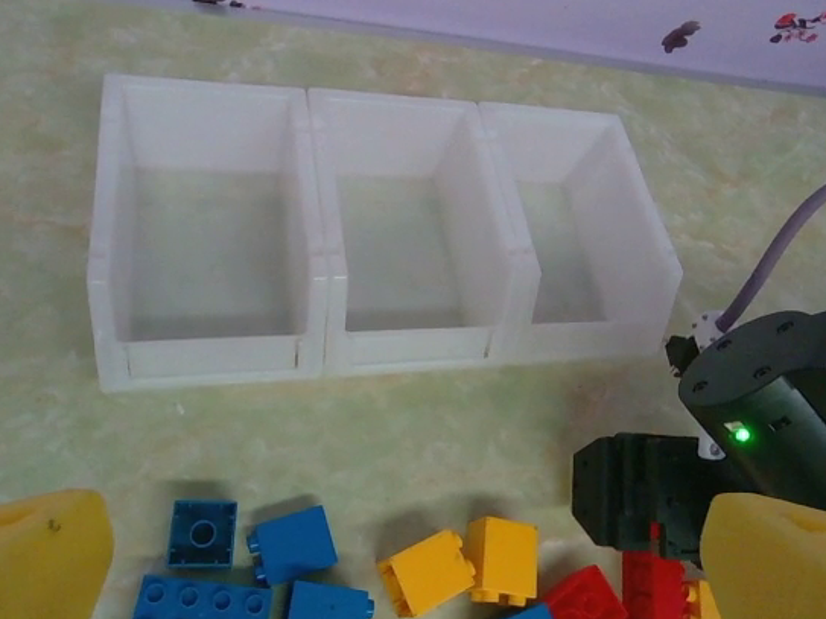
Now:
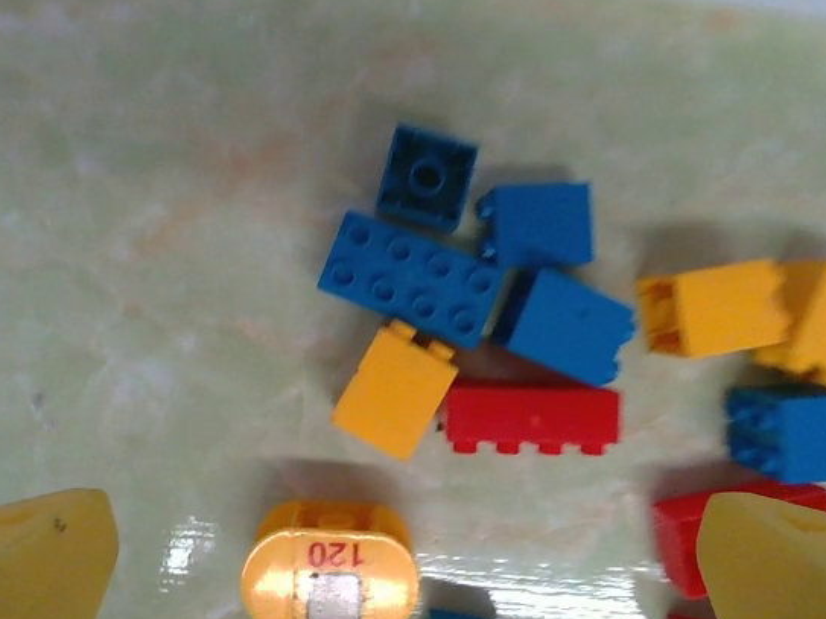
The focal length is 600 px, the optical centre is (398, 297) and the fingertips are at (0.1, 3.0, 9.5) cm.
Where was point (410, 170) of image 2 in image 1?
[189, 531]
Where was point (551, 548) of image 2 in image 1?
out of view
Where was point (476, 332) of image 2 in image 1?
out of view
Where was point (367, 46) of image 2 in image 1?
[148, 444]
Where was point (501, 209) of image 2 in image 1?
[262, 542]
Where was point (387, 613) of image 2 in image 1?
out of view
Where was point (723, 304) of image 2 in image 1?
[426, 570]
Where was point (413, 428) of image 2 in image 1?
out of view
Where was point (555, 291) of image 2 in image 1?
[308, 595]
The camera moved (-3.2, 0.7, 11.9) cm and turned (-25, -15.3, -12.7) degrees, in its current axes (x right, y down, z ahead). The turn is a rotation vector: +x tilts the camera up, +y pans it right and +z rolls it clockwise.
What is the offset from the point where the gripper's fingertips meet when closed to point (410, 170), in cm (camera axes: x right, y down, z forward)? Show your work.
Match in image 1: (189, 531)
Lens distortion: small
Corrected for the turn = (189, 531) rotated by (25, 15.3, 12.7) degrees = (351, 225)
Disparity in x = 351 − 410 = -59 px
Pixels from centre = 351 − 398 = -47 px
Depth = (focal length × move right − pixels from centre × move ahead) ÷ disparity = (600 × (-3.2) − (-47) × 11.9) ÷ (-59) = (-1920 − (-559.3)) ÷ (-59) = -1360.7 ÷ (-59) = 23.1 cm
Right of the camera = (x − centre x) × depth ÷ focal length = (410 − 398) × 23.1 ÷ 600 = 0.5 cm
Down from the camera = (y − centre y) × depth ÷ focal length = (170 − 297) × 23.1 ÷ 600 = -4.9 cm
Offset = (right, down, depth) − fingertips = (0.5, -4.9, 23.1) − (0.1, 3.0, 9.5) = (0.4, -7.9, 13.6) cm
Between the fingers? no
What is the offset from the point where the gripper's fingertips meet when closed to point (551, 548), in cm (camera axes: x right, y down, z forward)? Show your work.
Match in image 1: out of view, so can't triangulate
Estimated depth ≈ 24.7 cm
Right of the camera = (x − centre x) × depth ÷ focal length = (551 − 398) × 24.7 ÷ 600 = 6.3 cm
Down from the camera = (y − centre y) × depth ÷ focal length = (548 − 297) × 24.7 ÷ 600 = 10.3 cm
Offset = (right, down, depth) − fingertips = (6.3, 10.3, 24.7) − (0.1, 3.0, 9.5) = (6.2, 7.3, 15.2) cm
Between the fingers? no
